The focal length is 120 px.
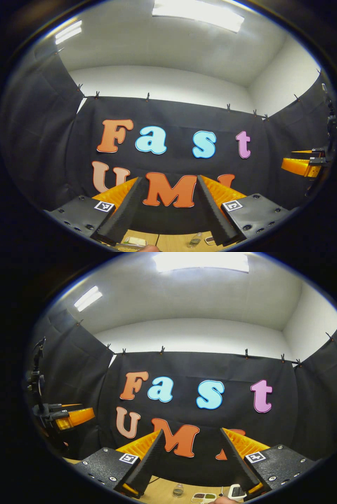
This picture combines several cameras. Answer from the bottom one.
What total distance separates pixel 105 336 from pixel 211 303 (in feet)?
7.78

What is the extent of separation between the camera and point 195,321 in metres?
1.65

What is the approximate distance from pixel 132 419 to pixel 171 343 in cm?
134.5

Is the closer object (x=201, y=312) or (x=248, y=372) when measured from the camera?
(x=248, y=372)

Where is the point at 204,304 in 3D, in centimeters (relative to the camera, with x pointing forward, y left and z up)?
(139.5, -50.3, 139.2)

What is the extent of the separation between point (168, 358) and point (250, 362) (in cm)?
73.4

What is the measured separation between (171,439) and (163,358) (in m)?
0.80

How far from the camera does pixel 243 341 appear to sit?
4.426ft

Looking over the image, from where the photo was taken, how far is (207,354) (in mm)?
924

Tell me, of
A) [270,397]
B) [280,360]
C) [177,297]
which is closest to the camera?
[270,397]

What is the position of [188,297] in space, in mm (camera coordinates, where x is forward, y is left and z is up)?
(1312, -216, 1454)

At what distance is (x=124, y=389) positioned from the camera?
1.01 metres

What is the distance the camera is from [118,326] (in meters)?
2.22

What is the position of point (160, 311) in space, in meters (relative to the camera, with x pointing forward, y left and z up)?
(1.722, 0.226, 1.392)

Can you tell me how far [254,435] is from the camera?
1.542ft

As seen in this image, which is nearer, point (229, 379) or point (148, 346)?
point (229, 379)

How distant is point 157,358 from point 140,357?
0.22m

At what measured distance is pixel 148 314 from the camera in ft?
6.01

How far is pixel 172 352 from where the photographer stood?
1.06 metres

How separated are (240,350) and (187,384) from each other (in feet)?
3.77

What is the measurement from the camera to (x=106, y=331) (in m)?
2.29

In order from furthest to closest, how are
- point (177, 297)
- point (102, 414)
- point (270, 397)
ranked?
point (177, 297)
point (102, 414)
point (270, 397)

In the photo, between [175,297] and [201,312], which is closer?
[175,297]
